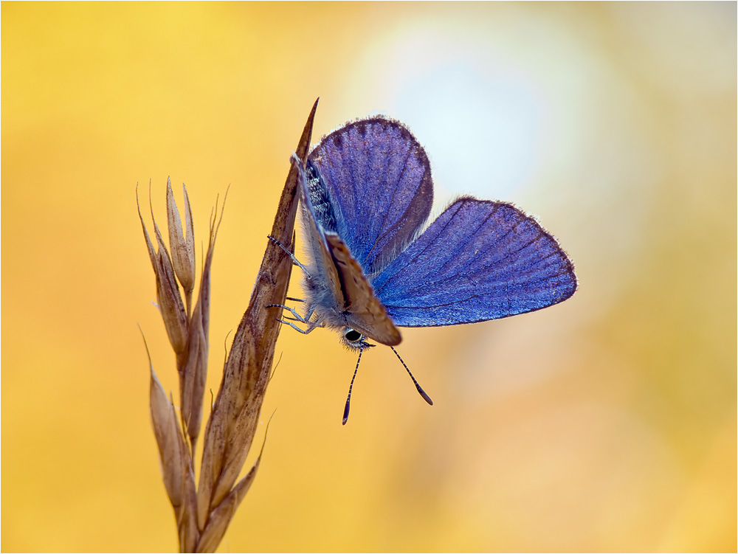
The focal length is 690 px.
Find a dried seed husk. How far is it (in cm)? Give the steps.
Position in the image: (248, 358)
Endpoints: (201, 529), (316, 101)
Apparent size = sqrt((316 - 201)^2 + (529 - 101)^2) = 443 px
Physical size ≈ 2.8 cm
Distance = focal length * physical size / apparent size = 690 * 2.8 / 443 = 4.4 cm
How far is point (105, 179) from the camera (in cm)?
7.6
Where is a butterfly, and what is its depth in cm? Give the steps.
Position in the image: (407, 251)
Endpoints: (300, 203), (561, 300)
Apparent size = sqrt((561 - 300)^2 + (300 - 203)^2) = 278 px
Physical size ≈ 2.1 cm
Distance = focal length * physical size / apparent size = 690 * 2.1 / 278 = 5.2 cm
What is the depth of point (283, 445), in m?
0.074
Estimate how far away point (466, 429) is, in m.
0.079
